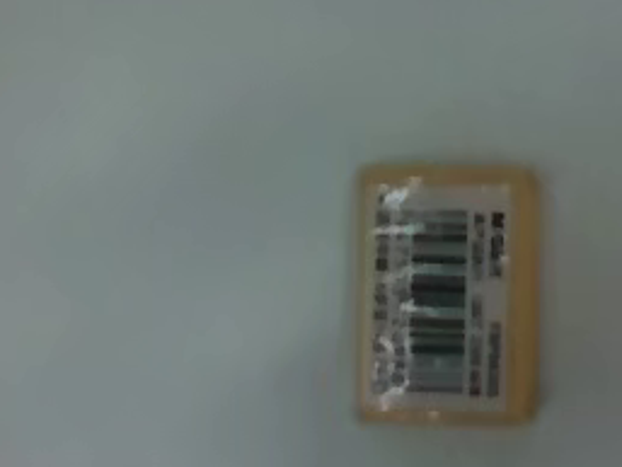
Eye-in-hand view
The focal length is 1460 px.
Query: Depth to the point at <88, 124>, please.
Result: Maybe 0.192 meters.
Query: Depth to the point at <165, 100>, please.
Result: Maybe 0.191 meters.
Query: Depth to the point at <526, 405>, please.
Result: Maybe 0.176 meters.
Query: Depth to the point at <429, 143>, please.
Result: Maybe 0.186 meters.
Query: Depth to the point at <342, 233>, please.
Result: Maybe 0.188 meters.
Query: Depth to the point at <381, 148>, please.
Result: Maybe 0.187 meters.
